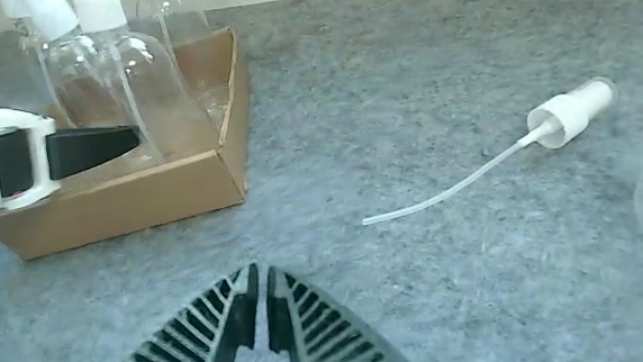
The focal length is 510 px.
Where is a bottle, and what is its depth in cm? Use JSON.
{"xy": [134, 64], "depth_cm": 26.7}
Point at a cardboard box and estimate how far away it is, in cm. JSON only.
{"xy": [205, 182], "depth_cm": 28.0}
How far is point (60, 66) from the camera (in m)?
0.348
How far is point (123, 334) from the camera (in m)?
0.254
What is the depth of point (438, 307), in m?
0.212
